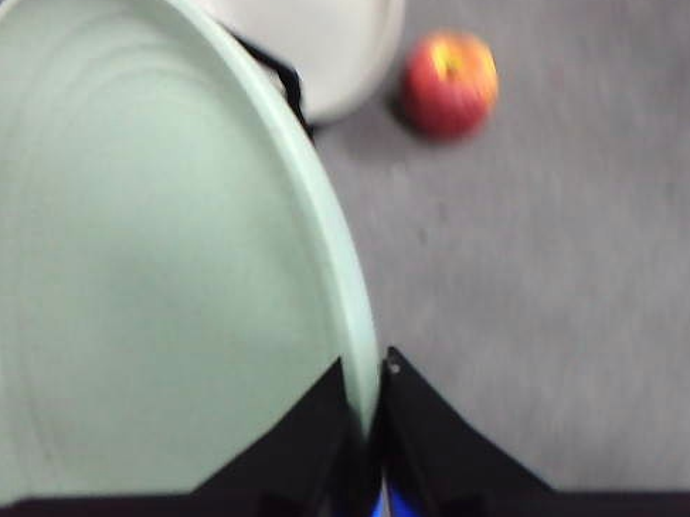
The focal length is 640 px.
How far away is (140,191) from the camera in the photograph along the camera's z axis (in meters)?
0.18

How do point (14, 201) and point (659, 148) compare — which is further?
point (659, 148)

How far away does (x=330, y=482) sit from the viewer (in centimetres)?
8.8

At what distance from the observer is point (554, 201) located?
0.47 metres

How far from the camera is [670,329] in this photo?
1.395ft

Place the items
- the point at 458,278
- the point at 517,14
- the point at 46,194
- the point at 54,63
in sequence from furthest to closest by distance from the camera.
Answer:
the point at 517,14
the point at 458,278
the point at 46,194
the point at 54,63

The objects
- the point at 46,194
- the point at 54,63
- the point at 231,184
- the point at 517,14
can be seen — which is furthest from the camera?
the point at 517,14

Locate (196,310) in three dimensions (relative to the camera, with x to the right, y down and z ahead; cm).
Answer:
(-3.8, 1.4, 16.9)

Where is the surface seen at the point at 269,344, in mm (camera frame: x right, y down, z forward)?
(-18, 20, 153)

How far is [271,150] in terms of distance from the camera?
14.4 centimetres

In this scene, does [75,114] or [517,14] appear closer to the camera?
[75,114]

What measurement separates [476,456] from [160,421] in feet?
0.39

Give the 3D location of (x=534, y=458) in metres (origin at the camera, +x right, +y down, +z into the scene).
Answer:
(0.117, 0.124, 0.398)

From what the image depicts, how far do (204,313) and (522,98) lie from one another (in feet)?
1.35

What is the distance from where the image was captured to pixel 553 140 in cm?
49.3

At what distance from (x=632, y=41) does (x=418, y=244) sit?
0.26m

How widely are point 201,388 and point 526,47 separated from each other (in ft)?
1.51

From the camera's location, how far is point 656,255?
447 mm

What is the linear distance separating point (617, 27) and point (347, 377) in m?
0.53

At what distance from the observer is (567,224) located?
46.2cm

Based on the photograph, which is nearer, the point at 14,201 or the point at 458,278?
the point at 14,201

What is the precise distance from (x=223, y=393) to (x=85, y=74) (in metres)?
0.10

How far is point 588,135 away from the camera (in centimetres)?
49.2
